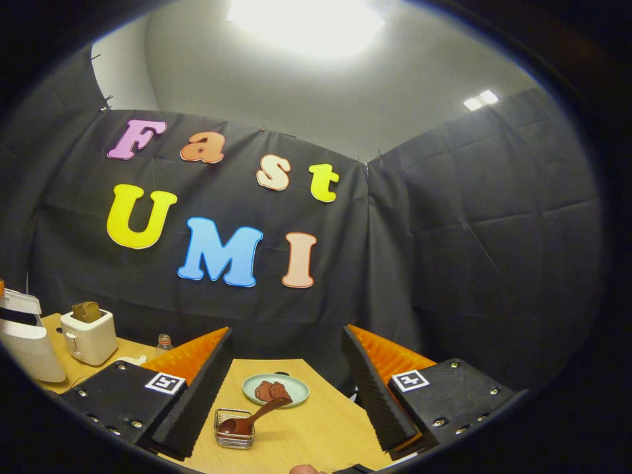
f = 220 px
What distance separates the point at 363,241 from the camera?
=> The camera is 129.2 centimeters from the point at 363,241.
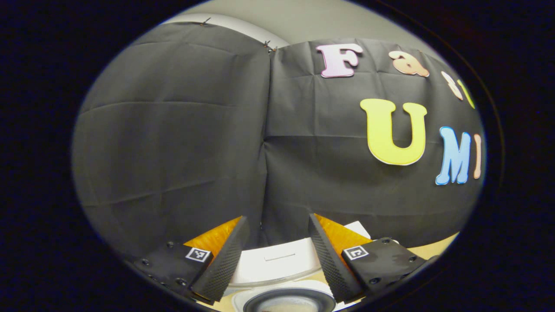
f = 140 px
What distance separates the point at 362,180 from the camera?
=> The camera is 50.9 centimeters from the point at 362,180.
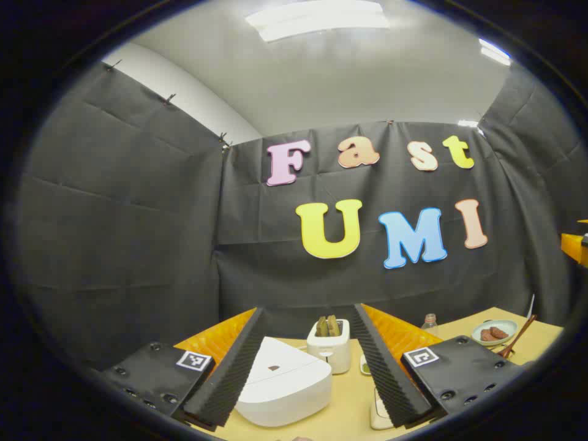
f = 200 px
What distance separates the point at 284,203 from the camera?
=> The camera is 111.4 centimeters from the point at 284,203.
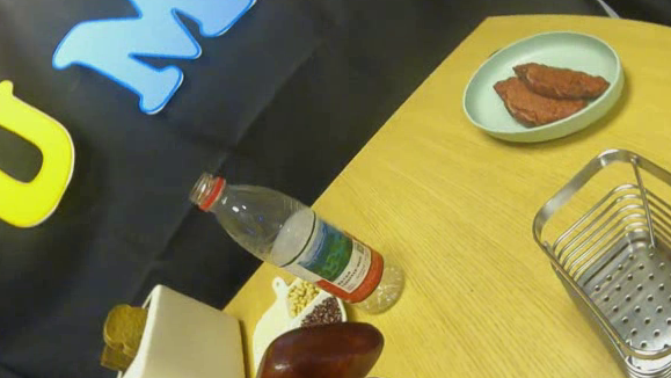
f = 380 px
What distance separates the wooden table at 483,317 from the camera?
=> The camera is 27.4 centimeters from the wooden table at 483,317.
